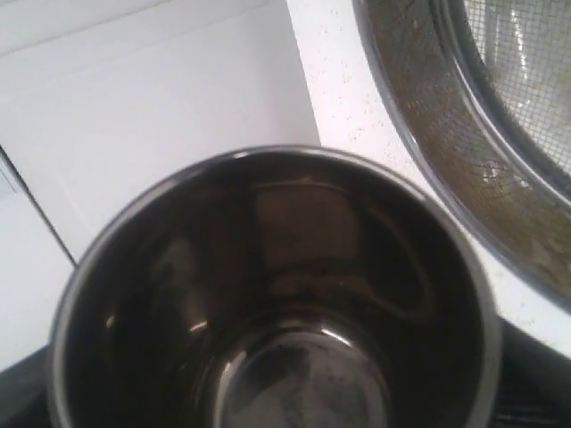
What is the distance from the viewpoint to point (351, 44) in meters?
0.320

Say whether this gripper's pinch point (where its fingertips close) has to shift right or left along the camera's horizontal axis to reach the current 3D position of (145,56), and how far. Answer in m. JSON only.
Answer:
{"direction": "left", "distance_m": 0.239}

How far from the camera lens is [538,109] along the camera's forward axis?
185 millimetres

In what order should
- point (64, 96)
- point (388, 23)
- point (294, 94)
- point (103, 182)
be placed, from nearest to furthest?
1. point (388, 23)
2. point (64, 96)
3. point (103, 182)
4. point (294, 94)

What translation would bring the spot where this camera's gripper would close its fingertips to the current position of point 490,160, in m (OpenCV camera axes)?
(0.086, -0.046, 0.068)

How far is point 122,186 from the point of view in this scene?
0.824 meters

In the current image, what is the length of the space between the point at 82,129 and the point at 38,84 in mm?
95

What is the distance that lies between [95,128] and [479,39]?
0.710m

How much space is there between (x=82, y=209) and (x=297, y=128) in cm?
44.6

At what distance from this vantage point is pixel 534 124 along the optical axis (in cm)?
18.7

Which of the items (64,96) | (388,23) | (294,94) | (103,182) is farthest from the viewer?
(294,94)

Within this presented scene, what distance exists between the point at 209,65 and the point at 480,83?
2.242 feet

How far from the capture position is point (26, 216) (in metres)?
0.774

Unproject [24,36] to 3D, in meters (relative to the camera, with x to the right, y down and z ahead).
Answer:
(-0.396, -0.242, 0.678)

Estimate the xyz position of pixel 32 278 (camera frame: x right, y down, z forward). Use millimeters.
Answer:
(-461, 155, 814)

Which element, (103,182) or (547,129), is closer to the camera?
(547,129)

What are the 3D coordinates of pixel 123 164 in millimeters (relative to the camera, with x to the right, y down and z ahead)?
(-295, -55, 810)

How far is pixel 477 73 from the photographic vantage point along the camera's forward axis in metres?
0.193

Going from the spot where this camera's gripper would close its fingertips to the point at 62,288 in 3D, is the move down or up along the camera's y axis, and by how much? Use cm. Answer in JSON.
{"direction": "down", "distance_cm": 14.7}

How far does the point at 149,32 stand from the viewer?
751mm

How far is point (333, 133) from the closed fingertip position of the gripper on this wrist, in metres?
0.309

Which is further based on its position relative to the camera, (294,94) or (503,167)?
(294,94)

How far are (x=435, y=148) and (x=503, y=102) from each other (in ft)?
0.123

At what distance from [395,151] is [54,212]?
0.683 meters

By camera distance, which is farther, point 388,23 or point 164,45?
point 164,45

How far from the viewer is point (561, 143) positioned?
181 millimetres

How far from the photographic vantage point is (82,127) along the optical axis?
760 mm
